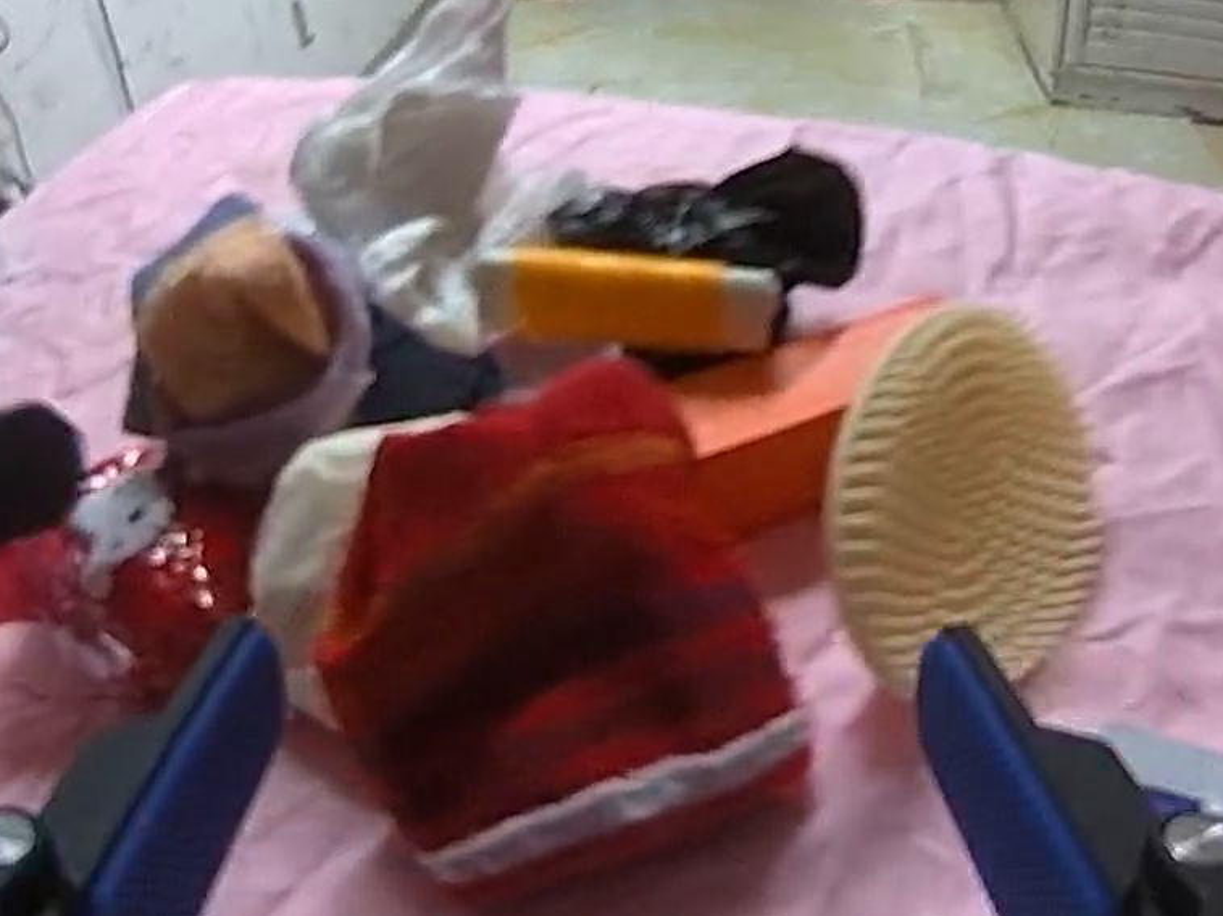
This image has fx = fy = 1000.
Q1. Scrolling through this picture from its lower end, which of the red knit hat or the yellow tube do you come across first?
A1. the red knit hat

Q2. If the photo is rotated 90 degrees clockwise, which ends up farther left: the red knit hat or the yellow tube?
A2. the red knit hat

